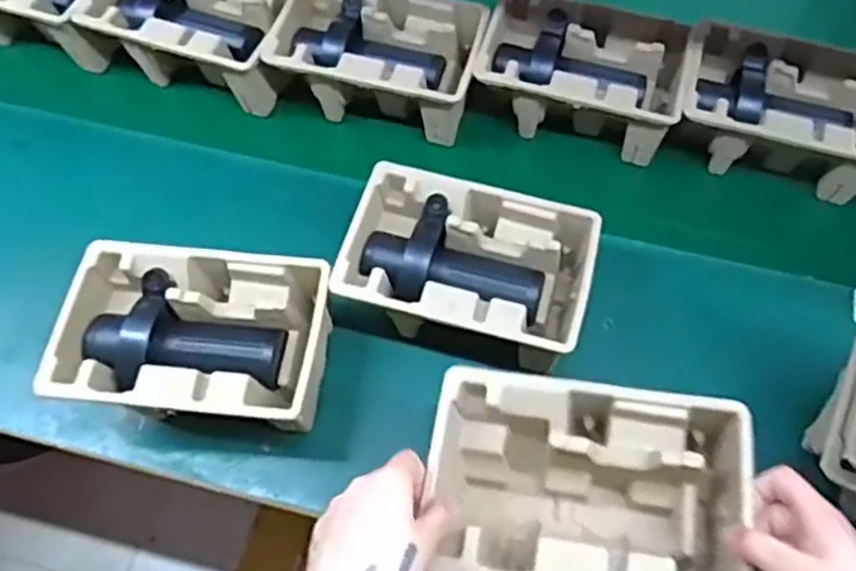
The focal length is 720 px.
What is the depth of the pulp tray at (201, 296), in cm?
65.8
